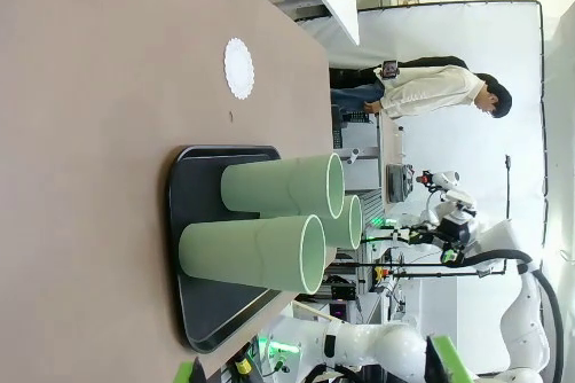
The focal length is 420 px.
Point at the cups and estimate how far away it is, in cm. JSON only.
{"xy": [261, 249], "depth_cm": 41.7}
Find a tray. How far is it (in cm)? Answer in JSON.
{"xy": [209, 318], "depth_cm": 54.0}
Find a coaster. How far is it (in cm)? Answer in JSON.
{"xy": [238, 69], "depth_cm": 63.9}
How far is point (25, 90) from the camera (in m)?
0.26
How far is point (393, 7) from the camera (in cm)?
326.8
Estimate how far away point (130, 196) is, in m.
0.39
